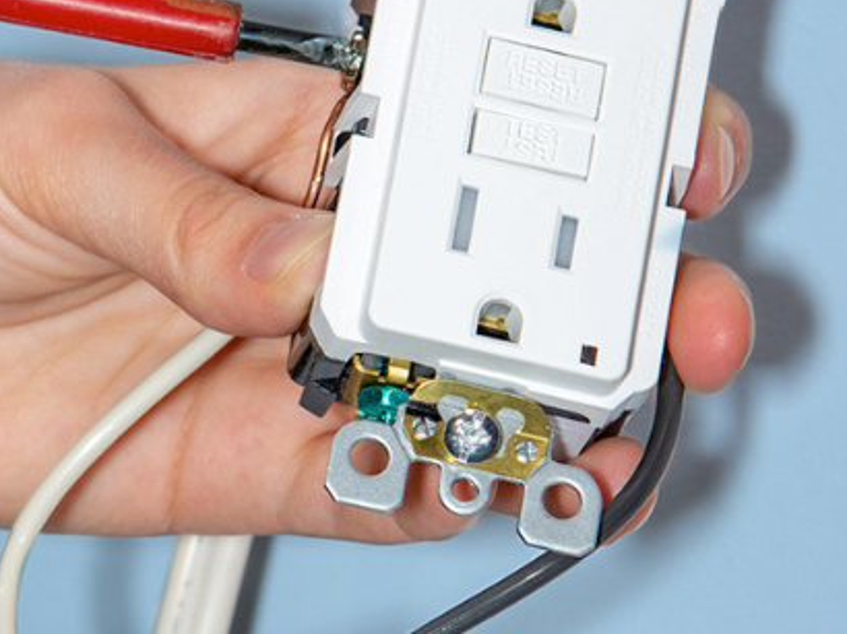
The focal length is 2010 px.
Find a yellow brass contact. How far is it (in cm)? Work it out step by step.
Pixel: (492, 405)
Edge pixels: (405, 407), (548, 445)
Span in the image = sqrt((548 - 405)^2 + (445 - 407)^2) = 148 px
True span ≈ 1.9 cm
Depth = focal length * true span / span in the image = 2010 * 1.9 / 148 = 25.8 cm
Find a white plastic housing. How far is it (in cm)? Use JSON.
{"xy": [525, 129], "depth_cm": 25.5}
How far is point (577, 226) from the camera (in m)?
0.255
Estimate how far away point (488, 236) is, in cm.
25.3
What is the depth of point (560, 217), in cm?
25.5
